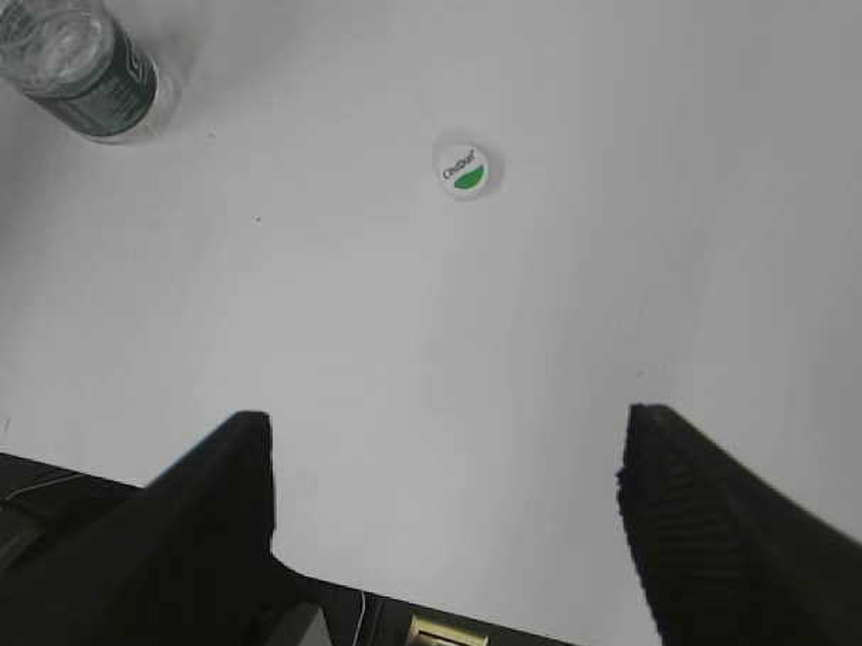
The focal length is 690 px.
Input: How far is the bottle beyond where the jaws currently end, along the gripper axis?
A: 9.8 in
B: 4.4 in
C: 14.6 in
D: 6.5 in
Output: A: 9.8 in
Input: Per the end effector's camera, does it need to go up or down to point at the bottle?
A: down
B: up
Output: B: up
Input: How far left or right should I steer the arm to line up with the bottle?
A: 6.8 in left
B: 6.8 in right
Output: A: 6.8 in left
